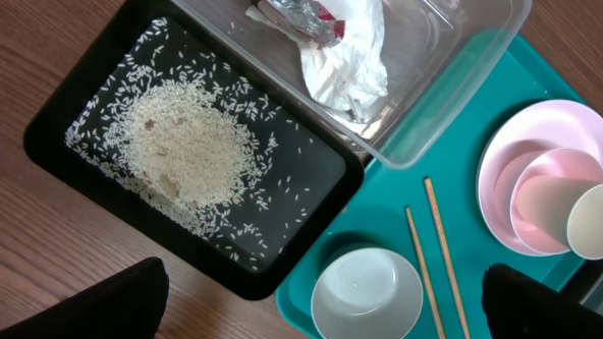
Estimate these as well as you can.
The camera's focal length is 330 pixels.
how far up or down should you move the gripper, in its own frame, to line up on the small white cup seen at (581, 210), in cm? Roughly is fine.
The up/down move of the end effector in its own frame that lines it up with the small white cup seen at (581, 210) is 11 centimeters down.
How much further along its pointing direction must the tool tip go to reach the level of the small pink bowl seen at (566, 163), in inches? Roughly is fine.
10 inches along the approach axis.
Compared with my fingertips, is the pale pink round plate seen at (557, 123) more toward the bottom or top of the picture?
The pale pink round plate seen at (557, 123) is closer to the top edge than the fingertips.
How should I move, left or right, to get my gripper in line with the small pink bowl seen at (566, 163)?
Right!
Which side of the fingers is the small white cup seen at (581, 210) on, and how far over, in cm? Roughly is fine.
Best guess: 24 centimeters right.
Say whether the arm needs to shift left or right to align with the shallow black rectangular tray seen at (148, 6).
It's left for the shallow black rectangular tray seen at (148, 6).
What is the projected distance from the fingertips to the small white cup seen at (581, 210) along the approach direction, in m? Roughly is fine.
Looks like 0.19 meters.
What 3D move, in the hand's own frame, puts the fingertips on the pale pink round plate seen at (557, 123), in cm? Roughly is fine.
Using the gripper's own axes, the move from the fingertips to the pale pink round plate seen at (557, 123) is 27 centimeters right, 6 centimeters down and 30 centimeters forward.
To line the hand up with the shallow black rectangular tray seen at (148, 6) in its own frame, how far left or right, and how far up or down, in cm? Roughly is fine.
Aligning the claw with the shallow black rectangular tray seen at (148, 6) in the gripper's own frame takes 17 centimeters left and 7 centimeters up.
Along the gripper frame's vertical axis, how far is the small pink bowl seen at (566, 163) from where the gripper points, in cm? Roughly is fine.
In the gripper's frame, the vertical correction needed to align with the small pink bowl seen at (566, 163) is 9 centimeters down.
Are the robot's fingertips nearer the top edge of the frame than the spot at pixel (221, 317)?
Yes.
